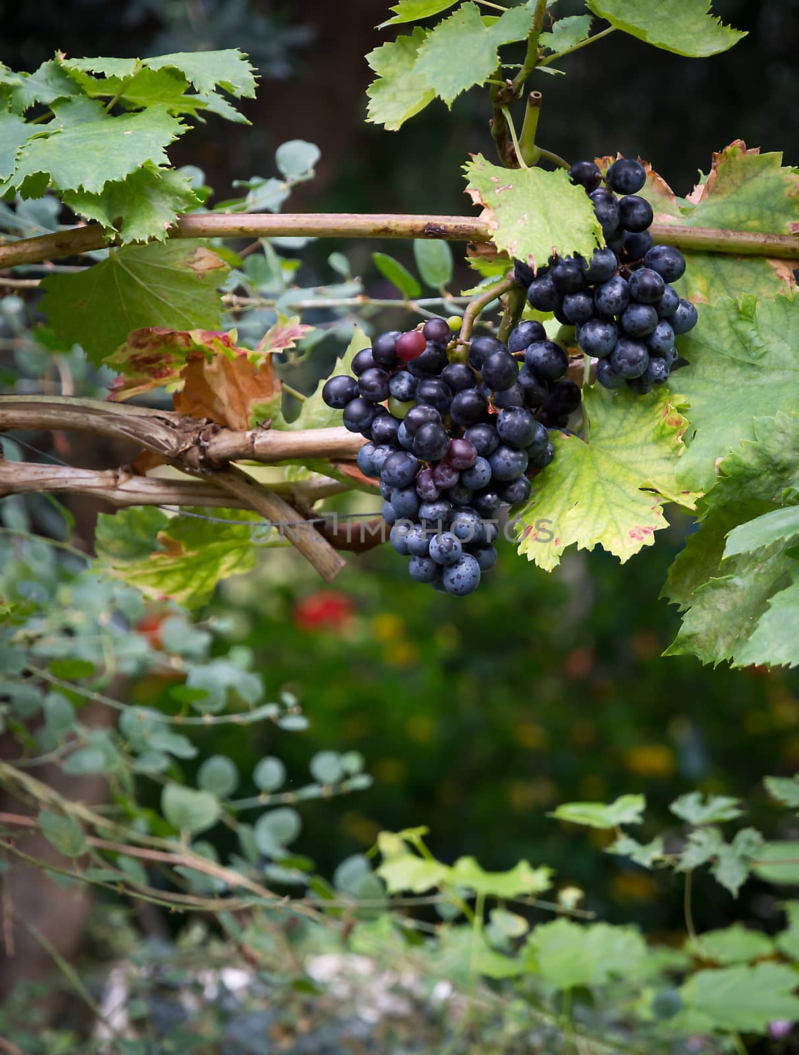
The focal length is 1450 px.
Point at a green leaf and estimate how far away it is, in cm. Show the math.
Position in the image: (136, 295)
Edge pixels: (47, 316), (227, 273)
Span in the image = sqrt((227 - 47)**2 + (316 - 273)**2) = 185 px
Physical span ~ 10.0 cm
Depth = focal length * physical span / span in the image = 1450 * 10.0 / 185 = 78.4 cm
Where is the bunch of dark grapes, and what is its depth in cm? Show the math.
Position in the image: (453, 437)
Edge pixels: (426, 580), (474, 337)
Span in the image = sqrt((474 - 426)**2 + (580 - 337)**2) = 248 px
Physical span ~ 11.6 cm
Depth = focal length * physical span / span in the image = 1450 * 11.6 / 248 = 67.8 cm
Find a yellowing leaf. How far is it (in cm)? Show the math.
Position in the image: (607, 479)
Edge pixels: (538, 564), (679, 397)
Span in the image = sqrt((679 - 538)**2 + (564 - 397)**2) = 219 px
Physical span ~ 10.3 cm
Depth = focal length * physical span / span in the image = 1450 * 10.3 / 219 = 68.2 cm
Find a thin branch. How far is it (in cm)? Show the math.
Position in the image: (283, 519)
Edge pixels: (223, 469), (341, 570)
Span in the image = sqrt((341 - 223)**2 + (570 - 469)**2) = 155 px
Physical span ~ 8.1 cm
Depth = focal length * physical span / span in the image = 1450 * 8.1 / 155 = 75.8 cm
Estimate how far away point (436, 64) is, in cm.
65.9
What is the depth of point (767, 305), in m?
0.694
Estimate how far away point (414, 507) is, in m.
0.685
